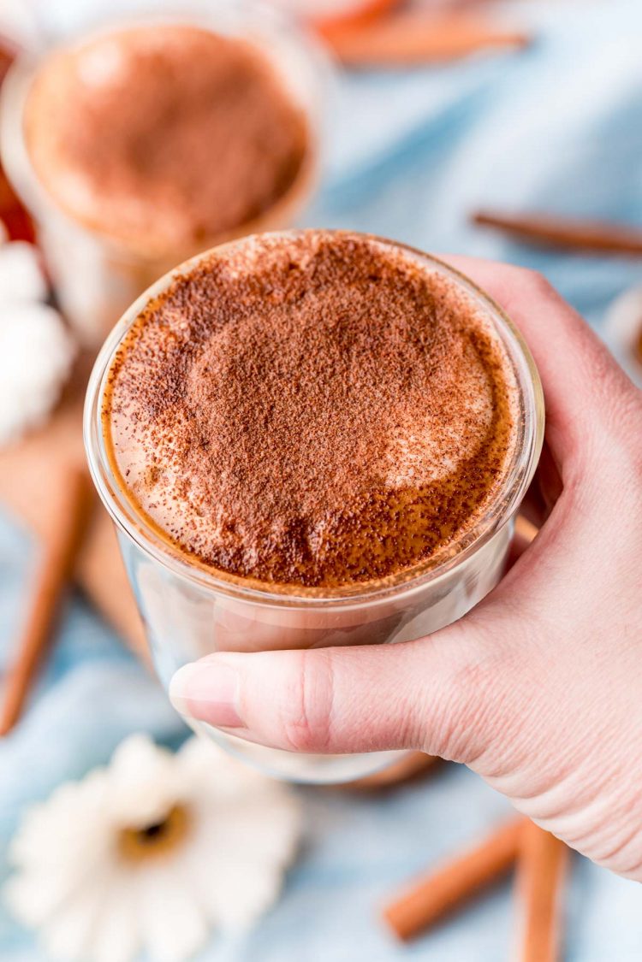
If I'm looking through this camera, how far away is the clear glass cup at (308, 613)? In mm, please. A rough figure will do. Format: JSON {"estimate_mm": 270}
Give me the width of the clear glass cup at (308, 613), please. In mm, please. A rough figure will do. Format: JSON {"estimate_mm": 97}
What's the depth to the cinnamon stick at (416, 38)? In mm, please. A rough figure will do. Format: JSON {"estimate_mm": 525}
